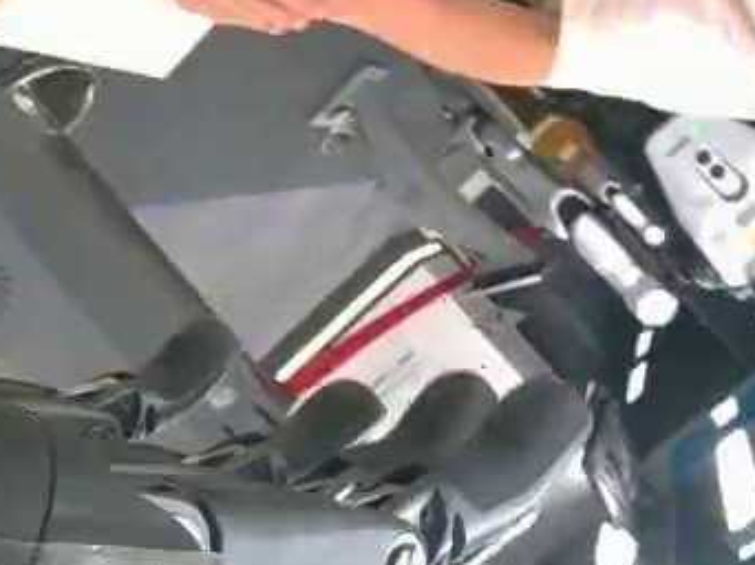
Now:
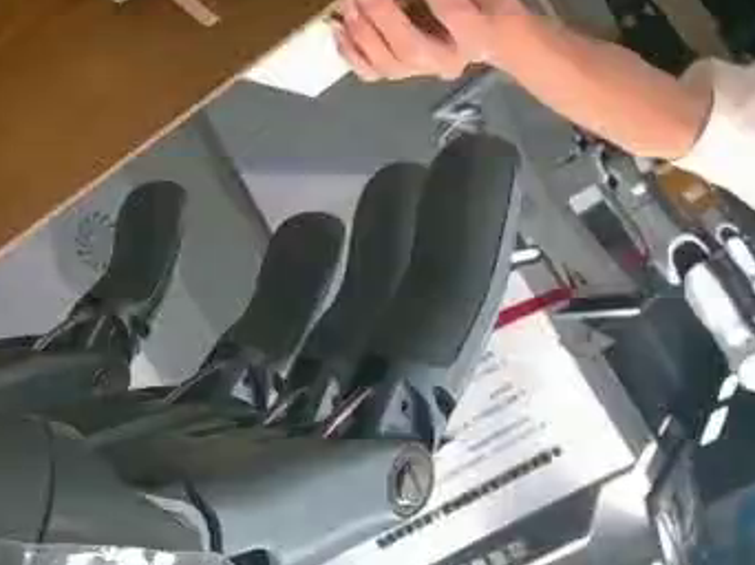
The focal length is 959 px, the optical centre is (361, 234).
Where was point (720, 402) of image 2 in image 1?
[638, 359]
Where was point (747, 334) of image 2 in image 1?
[640, 273]
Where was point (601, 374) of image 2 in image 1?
[517, 347]
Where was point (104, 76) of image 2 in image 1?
out of view
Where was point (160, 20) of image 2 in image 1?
out of view
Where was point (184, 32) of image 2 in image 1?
out of view
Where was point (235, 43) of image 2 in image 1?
out of view
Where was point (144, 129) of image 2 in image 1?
out of view
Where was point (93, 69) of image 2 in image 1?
out of view
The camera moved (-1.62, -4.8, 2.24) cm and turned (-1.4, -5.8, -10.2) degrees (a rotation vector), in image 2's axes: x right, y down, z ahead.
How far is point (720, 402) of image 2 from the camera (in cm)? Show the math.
Match in image 1: (638, 359)
Lens distortion: small
Without the rotation = (638, 359) rotated by (1.4, 5.8, 10.2) degrees = (719, 396)
Shift in y = 396 - 402 = -6 px, too small to triangulate
Depth by eye ~ 499.1 cm
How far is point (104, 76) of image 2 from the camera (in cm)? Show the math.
Match in image 1: out of view, so can't triangulate
Depth by eye ~ 22.9 cm
